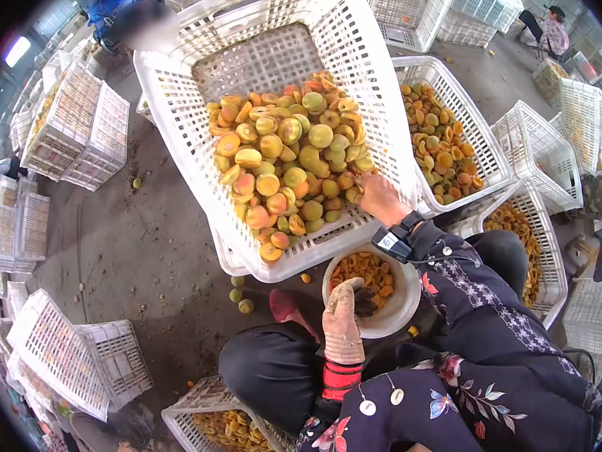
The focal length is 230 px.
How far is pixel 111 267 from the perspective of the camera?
2.638ft

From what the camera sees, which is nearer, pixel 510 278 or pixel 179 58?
pixel 510 278

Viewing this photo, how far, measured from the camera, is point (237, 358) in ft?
0.97

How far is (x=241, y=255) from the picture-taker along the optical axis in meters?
0.42

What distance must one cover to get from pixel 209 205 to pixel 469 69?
1.57 meters

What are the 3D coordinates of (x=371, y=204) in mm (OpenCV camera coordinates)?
(133, -40, 420)

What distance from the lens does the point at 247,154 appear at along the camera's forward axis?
1.388 ft

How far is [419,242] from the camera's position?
324 mm

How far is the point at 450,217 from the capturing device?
0.75 meters

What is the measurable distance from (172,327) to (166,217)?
450 mm

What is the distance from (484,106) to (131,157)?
1896mm

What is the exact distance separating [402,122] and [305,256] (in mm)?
316

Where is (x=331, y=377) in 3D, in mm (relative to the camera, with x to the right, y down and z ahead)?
(44, 227, 292)

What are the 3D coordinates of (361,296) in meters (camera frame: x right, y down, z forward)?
(0.101, 0.118, 0.368)

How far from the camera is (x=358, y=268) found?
0.72 metres

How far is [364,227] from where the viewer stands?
0.47 m

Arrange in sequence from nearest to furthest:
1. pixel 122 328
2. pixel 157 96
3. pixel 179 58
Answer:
1. pixel 157 96
2. pixel 179 58
3. pixel 122 328

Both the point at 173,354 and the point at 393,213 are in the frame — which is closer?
the point at 393,213

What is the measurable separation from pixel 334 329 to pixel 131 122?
147.0cm

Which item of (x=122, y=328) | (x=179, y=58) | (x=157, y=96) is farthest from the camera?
(x=122, y=328)

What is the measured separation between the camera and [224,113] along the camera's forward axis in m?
0.46

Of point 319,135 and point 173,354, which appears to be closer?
point 319,135

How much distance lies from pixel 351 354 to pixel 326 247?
21.7 centimetres
